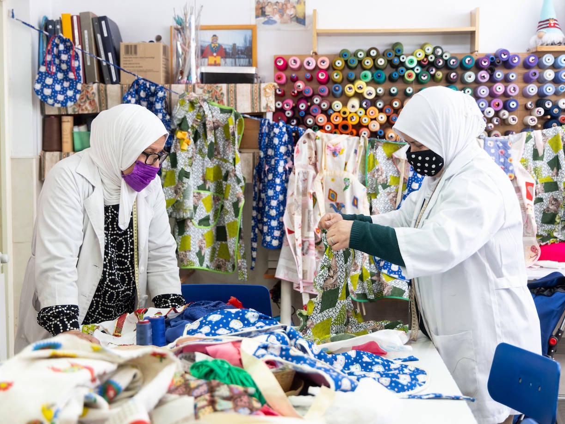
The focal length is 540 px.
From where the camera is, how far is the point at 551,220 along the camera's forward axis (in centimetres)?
354

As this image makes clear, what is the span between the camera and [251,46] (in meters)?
3.82

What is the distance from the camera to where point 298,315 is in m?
2.04

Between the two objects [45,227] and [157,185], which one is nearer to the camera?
[45,227]

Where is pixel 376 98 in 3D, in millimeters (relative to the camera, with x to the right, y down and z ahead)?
(659, -789, 3729)

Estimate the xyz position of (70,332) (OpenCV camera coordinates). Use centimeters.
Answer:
(-65, 37, 167)

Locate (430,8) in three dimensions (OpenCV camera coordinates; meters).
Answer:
(1.05, -1.44, 3.77)

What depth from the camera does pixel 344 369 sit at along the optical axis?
151 cm

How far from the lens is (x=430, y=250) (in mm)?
1702

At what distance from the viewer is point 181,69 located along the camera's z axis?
144 inches

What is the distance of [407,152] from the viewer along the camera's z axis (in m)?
2.04

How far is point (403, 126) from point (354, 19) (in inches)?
82.2

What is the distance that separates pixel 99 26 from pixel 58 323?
250 centimetres

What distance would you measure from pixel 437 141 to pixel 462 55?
196 centimetres

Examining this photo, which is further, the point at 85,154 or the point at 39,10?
the point at 39,10

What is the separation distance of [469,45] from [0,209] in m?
3.35

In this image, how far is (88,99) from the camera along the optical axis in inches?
143

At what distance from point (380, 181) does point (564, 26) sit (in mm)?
1742

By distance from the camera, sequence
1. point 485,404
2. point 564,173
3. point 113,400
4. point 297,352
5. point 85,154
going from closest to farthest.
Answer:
point 113,400 → point 297,352 → point 485,404 → point 85,154 → point 564,173

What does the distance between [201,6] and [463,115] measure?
246 centimetres

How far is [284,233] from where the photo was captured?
3.55 meters

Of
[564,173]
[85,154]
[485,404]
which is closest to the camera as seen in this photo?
[485,404]

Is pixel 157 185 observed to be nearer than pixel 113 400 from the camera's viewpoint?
No
